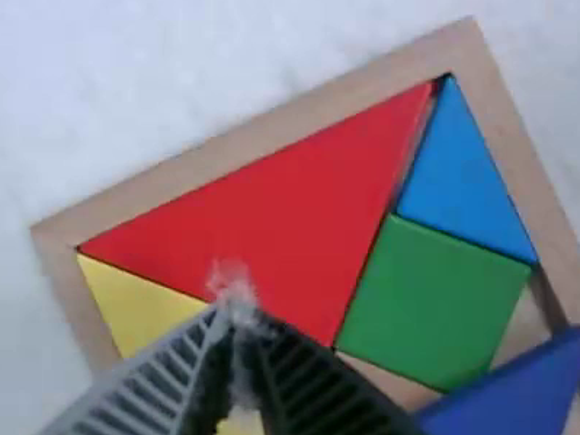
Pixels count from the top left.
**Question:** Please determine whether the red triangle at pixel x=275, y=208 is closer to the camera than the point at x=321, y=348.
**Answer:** no

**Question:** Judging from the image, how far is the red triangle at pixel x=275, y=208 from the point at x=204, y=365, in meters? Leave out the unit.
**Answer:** 0.056

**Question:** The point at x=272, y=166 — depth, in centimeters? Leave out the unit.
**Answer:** 15.6

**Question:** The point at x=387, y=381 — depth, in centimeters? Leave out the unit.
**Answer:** 15.7

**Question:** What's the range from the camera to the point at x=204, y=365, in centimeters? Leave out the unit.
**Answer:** 10.9

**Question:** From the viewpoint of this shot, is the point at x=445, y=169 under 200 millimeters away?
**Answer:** yes

